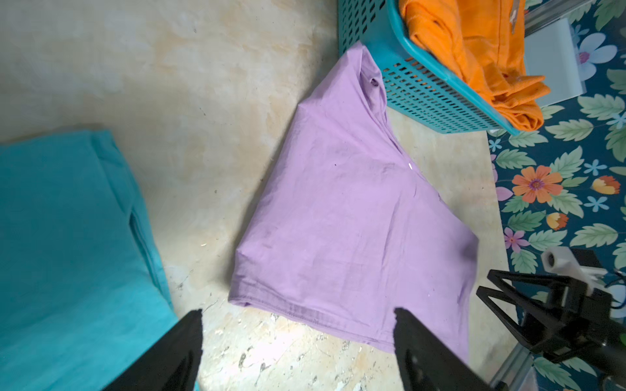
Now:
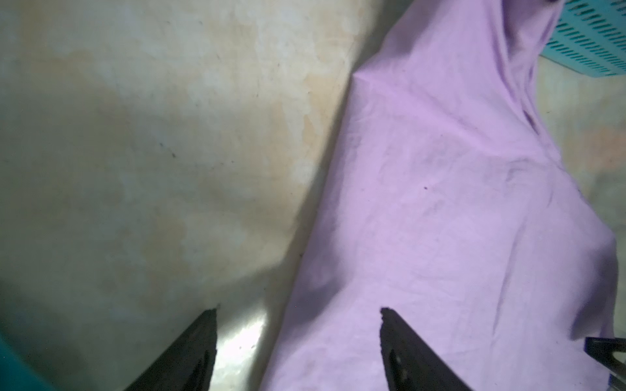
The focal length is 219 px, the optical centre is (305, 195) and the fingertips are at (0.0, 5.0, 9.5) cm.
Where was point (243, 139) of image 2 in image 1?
[236, 116]
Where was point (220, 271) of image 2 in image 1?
[218, 173]
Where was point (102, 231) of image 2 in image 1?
[169, 137]
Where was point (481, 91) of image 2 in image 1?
[359, 121]
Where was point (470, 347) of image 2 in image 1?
[365, 263]
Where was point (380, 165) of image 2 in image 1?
[310, 147]
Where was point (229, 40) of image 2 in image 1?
[235, 74]
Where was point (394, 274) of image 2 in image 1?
[317, 205]
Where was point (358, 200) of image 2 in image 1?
[297, 158]
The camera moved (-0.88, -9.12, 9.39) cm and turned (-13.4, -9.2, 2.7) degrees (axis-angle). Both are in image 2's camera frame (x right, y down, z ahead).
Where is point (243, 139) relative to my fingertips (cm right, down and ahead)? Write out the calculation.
In image 1: (236, 116)
Lens distortion: small, but non-square pixels can throw off triangulation
Estimated depth ≈ 9.9 cm
Right of the camera = (x − centre x) × depth / focal length = (243 − 305) × 9.9 / 219 = -2.8 cm
Down from the camera = (y − centre y) × depth / focal length = (139 − 195) × 9.9 / 219 = -2.5 cm
From the fingertips = (right, down, depth) − fingertips = (-2.8, -2.5, 9.9) − (0.0, 5.0, 9.5) = (-2.8, -7.5, 0.4) cm
Would closing now pinch that exact spot? no
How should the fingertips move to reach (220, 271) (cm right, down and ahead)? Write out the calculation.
In image 1: (218, 173)
Lens distortion: small
Without the rotation = (218, 173) rotated by (13.4, 9.2, -2.7) degrees = (251, 125)
Disparity in y = 125 − 271 = -146 px
Pixels from centre = 125 − 195 = -70 px
Depth = (focal length × move down − pixels from centre × move ahead) / disparity = (219 × (-9.12) − (-70) × 9.39) / (-146) = (-1997.28 − (-657.3)) / (-146) = -1339.98 / (-146) = 9.2 cm
Right of the camera ≈ -3.6 cm
Down from the camera ≈ 3.0 cm
From the fingertips = (right, down, depth) − fingertips = (-3.6, 3.0, 9.2) − (0.0, 5.0, 9.5) = (-3.6, -2.0, -0.3) cm
Would closing now pinch that exact spot? no
